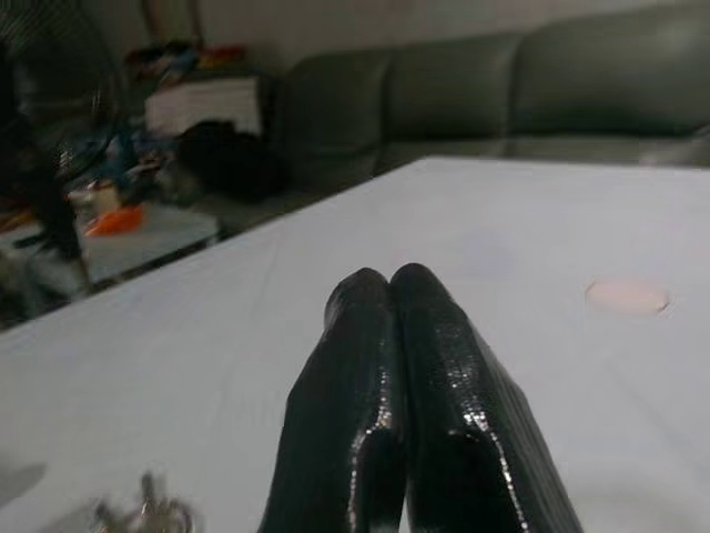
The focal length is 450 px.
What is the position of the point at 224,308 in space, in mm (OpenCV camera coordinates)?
(-101, 37, 354)

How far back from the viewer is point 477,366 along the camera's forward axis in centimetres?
6.3

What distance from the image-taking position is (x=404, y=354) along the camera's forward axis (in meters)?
0.070

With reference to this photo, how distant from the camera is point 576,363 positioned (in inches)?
9.89

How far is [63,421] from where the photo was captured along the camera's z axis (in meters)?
0.252

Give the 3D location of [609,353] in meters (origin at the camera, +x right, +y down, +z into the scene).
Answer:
(0.147, 0.053, 0.256)

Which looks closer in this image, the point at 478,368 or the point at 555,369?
the point at 478,368

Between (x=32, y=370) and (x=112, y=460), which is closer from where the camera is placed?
(x=112, y=460)

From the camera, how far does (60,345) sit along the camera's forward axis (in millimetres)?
326

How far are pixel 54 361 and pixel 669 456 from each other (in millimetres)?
360

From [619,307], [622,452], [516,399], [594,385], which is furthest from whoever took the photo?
[619,307]

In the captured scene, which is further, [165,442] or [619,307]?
[619,307]

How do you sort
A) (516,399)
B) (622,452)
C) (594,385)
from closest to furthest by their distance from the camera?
(516,399) → (622,452) → (594,385)

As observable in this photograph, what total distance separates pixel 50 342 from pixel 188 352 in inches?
4.64

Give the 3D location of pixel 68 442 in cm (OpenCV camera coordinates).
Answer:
(-15.1, 9.6, 23.7)

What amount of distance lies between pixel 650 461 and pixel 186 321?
0.974 ft

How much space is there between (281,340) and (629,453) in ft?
0.667

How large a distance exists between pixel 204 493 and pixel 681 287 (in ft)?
1.072

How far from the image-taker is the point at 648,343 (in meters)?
0.259

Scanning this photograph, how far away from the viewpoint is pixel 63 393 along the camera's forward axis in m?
0.274

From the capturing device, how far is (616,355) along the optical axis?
25.3cm

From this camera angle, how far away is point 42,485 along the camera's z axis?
213mm

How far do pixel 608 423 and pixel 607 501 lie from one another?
0.145 feet
